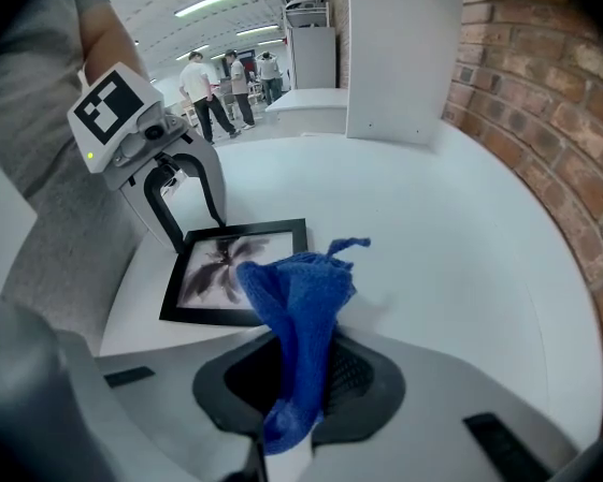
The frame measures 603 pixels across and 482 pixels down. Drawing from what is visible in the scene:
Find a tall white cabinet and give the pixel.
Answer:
[403, 46]

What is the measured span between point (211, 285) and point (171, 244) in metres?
0.06

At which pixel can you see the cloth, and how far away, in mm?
(300, 305), 82 mm

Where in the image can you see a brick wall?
[543, 121]

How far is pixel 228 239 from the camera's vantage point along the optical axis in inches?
7.05

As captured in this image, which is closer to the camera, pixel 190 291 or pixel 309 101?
pixel 190 291

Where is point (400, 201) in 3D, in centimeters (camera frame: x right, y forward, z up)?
(14.1, 20.6, 5.7)

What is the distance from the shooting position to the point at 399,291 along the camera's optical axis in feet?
0.45

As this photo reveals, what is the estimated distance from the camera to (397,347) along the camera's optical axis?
6.3 centimetres

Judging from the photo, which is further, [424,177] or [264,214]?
[424,177]

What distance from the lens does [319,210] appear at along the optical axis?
204mm

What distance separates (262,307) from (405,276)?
0.14 metres

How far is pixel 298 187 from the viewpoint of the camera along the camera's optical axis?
0.24 metres

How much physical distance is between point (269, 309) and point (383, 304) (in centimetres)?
10.3

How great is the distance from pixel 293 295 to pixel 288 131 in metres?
1.01

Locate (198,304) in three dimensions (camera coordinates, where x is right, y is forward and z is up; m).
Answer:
(-0.100, 0.138, -0.062)

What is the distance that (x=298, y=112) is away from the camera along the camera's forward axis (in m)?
0.75

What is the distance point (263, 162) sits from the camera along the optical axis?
0.976 feet

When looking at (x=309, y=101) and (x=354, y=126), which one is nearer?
(x=354, y=126)

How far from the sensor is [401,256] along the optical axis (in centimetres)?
15.7
